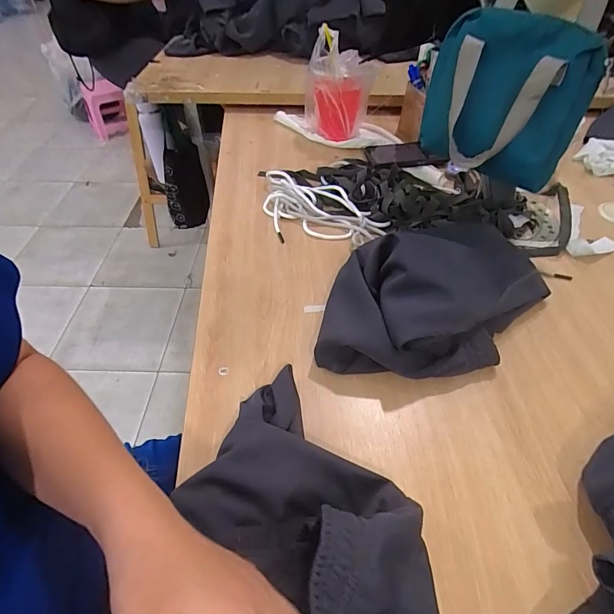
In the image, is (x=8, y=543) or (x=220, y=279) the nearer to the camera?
(x=8, y=543)

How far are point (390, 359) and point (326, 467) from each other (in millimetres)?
138

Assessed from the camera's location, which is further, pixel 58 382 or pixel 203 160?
pixel 203 160

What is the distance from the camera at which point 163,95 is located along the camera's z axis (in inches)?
36.75

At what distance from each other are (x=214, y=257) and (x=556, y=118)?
1.586 feet

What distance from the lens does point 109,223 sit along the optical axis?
6.212ft

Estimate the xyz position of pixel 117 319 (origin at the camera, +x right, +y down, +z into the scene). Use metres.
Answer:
(-0.746, 0.050, 1.546)

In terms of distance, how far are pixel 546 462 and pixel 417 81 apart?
0.743 m

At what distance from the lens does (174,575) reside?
0.645 feet

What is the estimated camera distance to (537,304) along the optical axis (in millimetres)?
532

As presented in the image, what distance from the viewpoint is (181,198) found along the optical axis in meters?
1.312

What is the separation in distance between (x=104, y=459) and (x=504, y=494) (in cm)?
35.1

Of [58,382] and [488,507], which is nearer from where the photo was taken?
[58,382]

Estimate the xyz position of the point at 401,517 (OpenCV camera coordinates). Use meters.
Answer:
(0.068, 0.152, 0.284)

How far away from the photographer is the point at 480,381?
459 millimetres

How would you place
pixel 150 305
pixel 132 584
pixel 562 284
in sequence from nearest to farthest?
pixel 132 584
pixel 562 284
pixel 150 305

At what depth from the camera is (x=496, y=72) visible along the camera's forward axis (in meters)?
0.474

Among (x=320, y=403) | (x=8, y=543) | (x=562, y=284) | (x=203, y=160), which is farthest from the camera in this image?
(x=203, y=160)

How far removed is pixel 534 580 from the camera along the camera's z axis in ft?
1.084

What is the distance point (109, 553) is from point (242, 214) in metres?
0.563

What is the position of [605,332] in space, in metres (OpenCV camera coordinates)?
(0.386, 0.033, 0.508)

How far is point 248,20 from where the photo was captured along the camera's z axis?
109.3 centimetres

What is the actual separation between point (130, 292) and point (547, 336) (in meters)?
1.522
